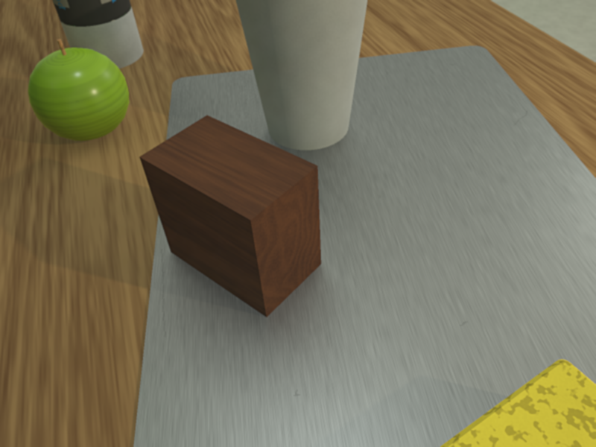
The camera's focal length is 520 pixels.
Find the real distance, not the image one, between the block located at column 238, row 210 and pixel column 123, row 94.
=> 19.4 centimetres
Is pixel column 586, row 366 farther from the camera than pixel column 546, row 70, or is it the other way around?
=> pixel column 546, row 70
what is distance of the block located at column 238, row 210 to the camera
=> 21.5 centimetres
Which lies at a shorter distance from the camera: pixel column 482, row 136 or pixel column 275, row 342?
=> pixel column 275, row 342
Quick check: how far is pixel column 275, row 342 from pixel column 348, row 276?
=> 5.4 centimetres
